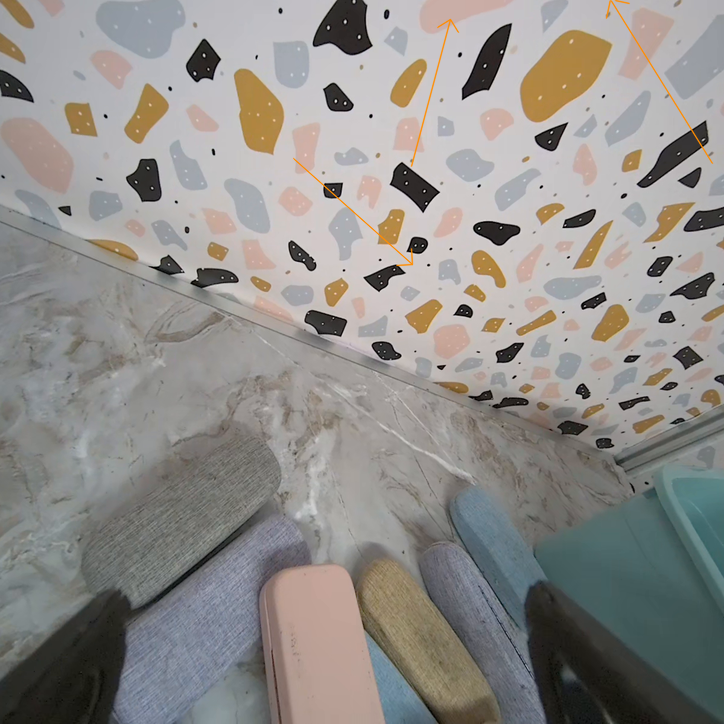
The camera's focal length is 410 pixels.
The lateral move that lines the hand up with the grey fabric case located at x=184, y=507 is 10.1 centimetres left.
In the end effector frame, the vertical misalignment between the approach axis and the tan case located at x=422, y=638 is 24.3 centimetres down.
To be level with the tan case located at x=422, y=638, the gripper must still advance 14.6 centimetres.
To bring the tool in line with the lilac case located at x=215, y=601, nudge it left.
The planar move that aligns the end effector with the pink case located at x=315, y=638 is 0.6 centimetres left and 17.9 centimetres down.
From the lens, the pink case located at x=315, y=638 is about 27.0 centimetres away.
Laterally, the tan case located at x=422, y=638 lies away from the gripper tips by 8.2 centimetres right.
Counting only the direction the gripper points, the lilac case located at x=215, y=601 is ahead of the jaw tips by 11.9 centimetres.
